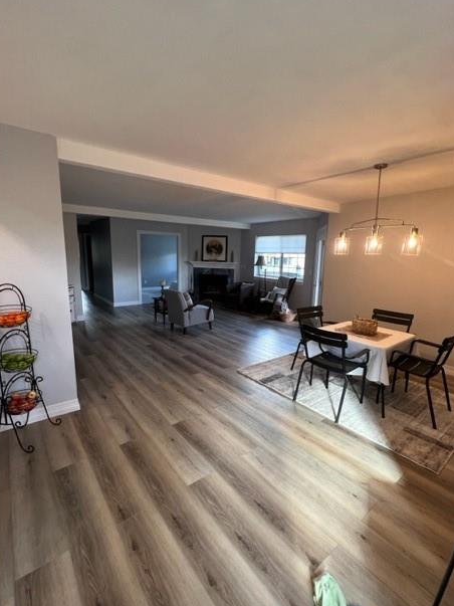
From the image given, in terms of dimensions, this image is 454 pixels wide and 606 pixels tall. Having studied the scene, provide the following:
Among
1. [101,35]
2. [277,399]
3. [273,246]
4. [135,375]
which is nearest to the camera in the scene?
[101,35]

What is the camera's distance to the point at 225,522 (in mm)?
1573

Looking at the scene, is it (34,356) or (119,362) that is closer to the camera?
(34,356)

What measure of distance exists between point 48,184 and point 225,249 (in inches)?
274

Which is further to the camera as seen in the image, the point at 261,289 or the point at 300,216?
the point at 261,289

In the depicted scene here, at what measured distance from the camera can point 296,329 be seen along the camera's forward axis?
5951 mm

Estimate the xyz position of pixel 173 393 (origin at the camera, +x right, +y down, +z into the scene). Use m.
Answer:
(-0.58, 0.99, 3.07)

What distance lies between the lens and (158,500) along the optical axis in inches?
67.5

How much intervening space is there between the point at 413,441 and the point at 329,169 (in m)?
2.69

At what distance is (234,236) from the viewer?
9.26 metres

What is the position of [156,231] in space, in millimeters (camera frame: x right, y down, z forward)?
(-1990, -2006, 8088)

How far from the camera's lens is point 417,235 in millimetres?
2444

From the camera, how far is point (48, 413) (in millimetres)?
2584

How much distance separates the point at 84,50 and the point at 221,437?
2571 millimetres

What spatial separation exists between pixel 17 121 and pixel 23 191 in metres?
0.48

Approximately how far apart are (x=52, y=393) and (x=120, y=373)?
101cm

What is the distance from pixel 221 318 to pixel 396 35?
19.3 feet

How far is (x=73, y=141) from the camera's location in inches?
97.8

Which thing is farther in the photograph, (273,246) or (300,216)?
(273,246)

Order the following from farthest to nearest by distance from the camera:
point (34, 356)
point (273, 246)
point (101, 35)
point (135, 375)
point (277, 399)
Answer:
1. point (273, 246)
2. point (135, 375)
3. point (277, 399)
4. point (34, 356)
5. point (101, 35)

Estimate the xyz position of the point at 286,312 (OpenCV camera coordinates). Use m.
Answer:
(1.43, 0.22, 6.67)

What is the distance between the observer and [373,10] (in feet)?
3.56

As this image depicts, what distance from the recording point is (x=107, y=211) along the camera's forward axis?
6359 mm
